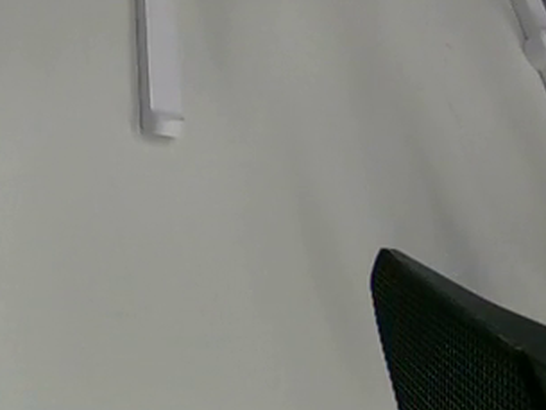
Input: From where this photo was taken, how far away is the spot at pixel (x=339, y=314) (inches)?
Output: Roughly 22.8 inches from the viewpoint.
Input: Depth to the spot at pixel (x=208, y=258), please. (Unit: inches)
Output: Roughly 21.1 inches from the viewpoint.
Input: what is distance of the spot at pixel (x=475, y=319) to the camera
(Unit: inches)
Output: Around 4.3 inches.
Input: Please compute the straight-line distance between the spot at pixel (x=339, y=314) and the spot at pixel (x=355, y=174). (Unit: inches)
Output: ~5.6 inches
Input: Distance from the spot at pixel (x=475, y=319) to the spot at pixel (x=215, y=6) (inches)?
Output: I'd say 23.6 inches.
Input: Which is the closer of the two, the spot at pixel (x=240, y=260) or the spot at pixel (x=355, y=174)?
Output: The spot at pixel (x=240, y=260) is closer.
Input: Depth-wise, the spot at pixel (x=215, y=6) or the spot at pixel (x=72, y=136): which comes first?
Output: That would be the spot at pixel (x=72, y=136).
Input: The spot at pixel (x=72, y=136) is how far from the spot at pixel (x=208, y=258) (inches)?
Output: Looks like 5.5 inches.
